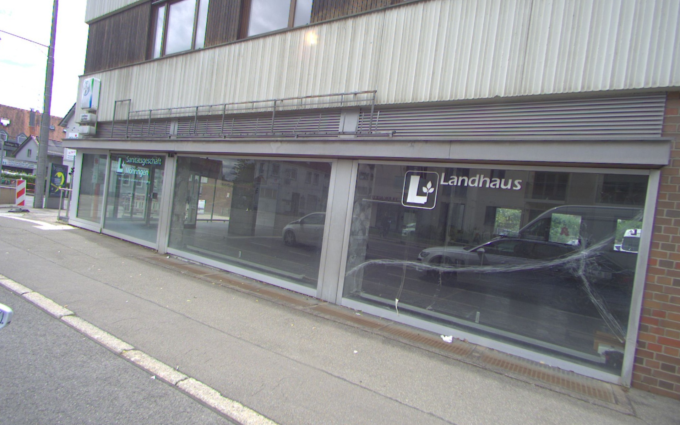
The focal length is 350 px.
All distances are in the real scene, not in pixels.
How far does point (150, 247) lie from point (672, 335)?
951cm

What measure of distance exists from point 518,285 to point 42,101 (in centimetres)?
2459

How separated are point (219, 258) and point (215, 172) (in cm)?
1122

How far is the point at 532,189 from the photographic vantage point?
13.7 m

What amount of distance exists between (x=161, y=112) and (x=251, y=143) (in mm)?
3535

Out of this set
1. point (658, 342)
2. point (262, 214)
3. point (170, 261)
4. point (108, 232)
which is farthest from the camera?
point (262, 214)

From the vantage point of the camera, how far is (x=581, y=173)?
3992 mm

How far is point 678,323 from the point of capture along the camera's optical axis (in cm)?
346

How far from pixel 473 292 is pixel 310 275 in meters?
3.58

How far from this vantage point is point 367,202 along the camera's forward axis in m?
5.96

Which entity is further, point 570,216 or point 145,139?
point 570,216

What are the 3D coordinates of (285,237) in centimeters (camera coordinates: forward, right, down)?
(1281, -200, 88)

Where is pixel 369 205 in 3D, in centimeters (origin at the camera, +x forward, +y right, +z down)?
(604, 51, -11)

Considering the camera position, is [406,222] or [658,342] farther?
[406,222]

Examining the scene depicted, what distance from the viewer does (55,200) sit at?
2117 cm

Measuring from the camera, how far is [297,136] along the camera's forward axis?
5.96 m

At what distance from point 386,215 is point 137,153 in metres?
11.8

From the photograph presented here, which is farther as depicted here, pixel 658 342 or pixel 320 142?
pixel 320 142

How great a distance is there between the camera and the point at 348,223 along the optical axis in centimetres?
558

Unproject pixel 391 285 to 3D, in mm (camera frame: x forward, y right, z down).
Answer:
(7148, 1060, 1456)

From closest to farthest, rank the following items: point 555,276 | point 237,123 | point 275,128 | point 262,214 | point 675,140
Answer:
point 675,140 < point 275,128 < point 237,123 < point 555,276 < point 262,214

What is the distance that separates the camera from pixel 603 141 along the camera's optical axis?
3.61 m

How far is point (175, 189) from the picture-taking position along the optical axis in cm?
824
